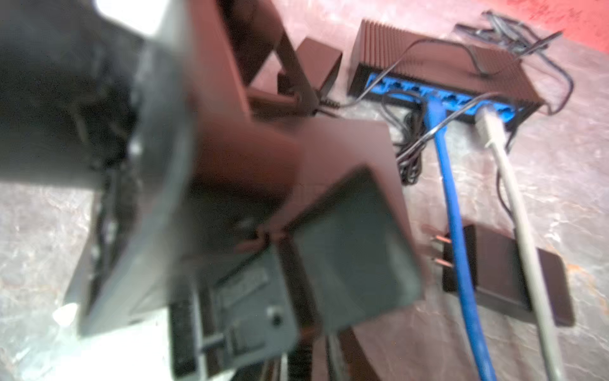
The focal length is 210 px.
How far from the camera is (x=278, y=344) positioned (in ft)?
0.151

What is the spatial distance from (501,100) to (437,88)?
0.157 ft

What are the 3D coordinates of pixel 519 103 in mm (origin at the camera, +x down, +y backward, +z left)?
(-61, -162, -161)

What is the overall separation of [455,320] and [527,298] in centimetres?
3.5

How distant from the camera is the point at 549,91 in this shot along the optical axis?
220 mm

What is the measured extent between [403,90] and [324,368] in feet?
0.587

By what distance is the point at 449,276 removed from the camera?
0.129 meters

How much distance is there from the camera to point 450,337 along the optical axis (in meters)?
0.122

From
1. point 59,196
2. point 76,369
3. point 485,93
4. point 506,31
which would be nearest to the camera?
point 76,369

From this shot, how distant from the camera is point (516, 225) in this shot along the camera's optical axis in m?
0.122

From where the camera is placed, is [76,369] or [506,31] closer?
[76,369]

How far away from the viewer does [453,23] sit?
0.834ft

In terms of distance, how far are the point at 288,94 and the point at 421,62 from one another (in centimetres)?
10.8

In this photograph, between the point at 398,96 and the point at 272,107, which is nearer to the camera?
the point at 272,107

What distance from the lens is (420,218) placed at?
0.149m

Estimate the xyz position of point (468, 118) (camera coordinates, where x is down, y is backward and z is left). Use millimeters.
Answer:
(-56, -179, -136)

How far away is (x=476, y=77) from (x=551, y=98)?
0.120 meters

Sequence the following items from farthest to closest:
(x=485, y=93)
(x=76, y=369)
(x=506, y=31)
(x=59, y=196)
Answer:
1. (x=506, y=31)
2. (x=485, y=93)
3. (x=59, y=196)
4. (x=76, y=369)

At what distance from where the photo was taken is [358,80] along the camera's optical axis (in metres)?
0.169

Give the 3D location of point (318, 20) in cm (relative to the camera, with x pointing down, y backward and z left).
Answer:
(-17.3, -22.8, -1.5)

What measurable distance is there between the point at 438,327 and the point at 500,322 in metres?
0.039

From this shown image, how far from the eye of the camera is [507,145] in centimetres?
17.6

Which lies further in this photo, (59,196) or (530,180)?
(530,180)
